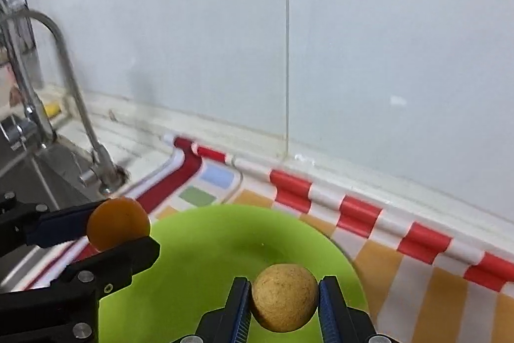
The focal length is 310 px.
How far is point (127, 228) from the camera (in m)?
0.140
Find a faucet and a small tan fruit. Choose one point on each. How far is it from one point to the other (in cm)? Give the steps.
Faucet: at (105, 170), depth ~ 34.3 cm
Small tan fruit: at (284, 302), depth ~ 10.5 cm
Difference across the image ~ 24.4 cm
Depth difference = 34.3 - 10.5 = 23.8 cm
Total distance = sqrt(difference across the image**2 + depth difference**2) = sqrt(24.4**2 + 23.8**2) = 34.1 cm
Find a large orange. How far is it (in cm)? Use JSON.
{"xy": [119, 221], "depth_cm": 13.9}
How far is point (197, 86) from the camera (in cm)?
30.8
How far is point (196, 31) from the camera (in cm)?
25.9
